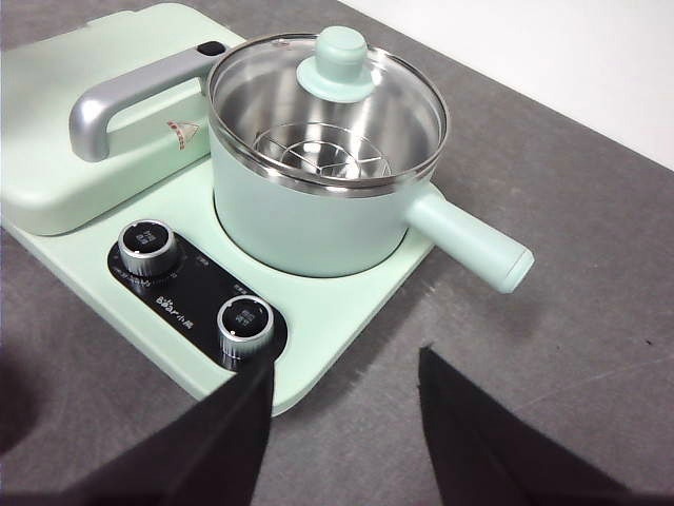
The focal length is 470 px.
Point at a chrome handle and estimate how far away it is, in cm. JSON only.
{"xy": [117, 106], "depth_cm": 30.6}
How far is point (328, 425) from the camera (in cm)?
32.5
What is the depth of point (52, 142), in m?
0.319
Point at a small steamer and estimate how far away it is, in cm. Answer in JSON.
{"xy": [315, 216], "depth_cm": 28.3}
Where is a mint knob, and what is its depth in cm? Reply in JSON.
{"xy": [330, 60], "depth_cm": 28.2}
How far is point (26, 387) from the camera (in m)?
0.305
